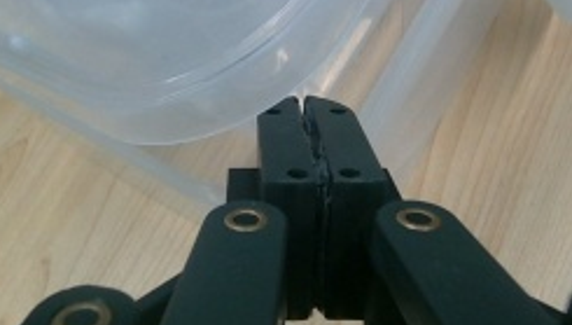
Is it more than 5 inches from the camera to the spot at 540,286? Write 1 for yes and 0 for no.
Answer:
1
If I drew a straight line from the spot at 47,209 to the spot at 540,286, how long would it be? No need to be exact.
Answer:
9 inches
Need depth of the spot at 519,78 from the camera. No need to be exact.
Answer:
9 inches
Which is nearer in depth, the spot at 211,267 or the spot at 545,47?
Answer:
The spot at 211,267
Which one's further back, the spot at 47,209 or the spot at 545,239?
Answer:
The spot at 47,209
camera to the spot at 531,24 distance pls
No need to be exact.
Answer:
10 inches
